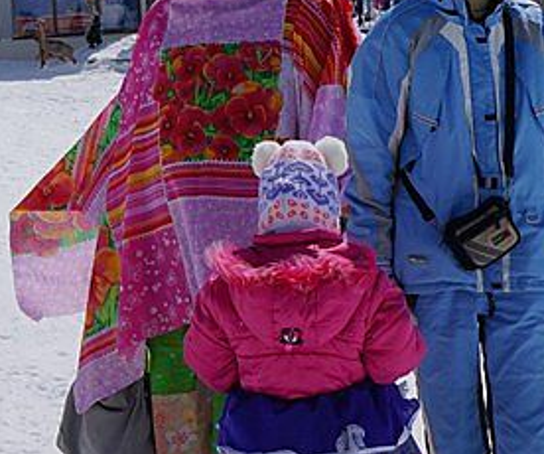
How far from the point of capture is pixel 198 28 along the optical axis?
4.73 meters

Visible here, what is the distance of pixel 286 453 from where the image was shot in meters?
3.62

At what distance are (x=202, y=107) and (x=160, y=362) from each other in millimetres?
713

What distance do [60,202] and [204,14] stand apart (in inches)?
31.1

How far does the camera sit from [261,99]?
15.3 ft

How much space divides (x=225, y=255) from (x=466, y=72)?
737 millimetres

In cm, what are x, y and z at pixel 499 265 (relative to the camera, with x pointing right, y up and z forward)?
(53, -9, 392)

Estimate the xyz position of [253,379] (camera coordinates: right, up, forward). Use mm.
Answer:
(-40, -327, 3624)

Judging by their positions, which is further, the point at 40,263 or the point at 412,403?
the point at 40,263

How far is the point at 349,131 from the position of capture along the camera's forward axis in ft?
13.2

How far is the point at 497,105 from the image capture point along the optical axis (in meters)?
3.94

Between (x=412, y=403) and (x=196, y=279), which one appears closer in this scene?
(x=412, y=403)

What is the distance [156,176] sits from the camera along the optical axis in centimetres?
473

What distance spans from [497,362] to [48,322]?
4.38m

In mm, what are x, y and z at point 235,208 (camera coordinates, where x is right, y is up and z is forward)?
(-100, 52, 4650)

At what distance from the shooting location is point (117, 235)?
4809 mm

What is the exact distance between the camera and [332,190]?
149 inches

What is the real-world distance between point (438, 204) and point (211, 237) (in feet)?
2.87

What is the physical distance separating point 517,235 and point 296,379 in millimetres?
645

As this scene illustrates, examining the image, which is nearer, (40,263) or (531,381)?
(531,381)

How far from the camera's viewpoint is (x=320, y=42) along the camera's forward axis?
4674mm
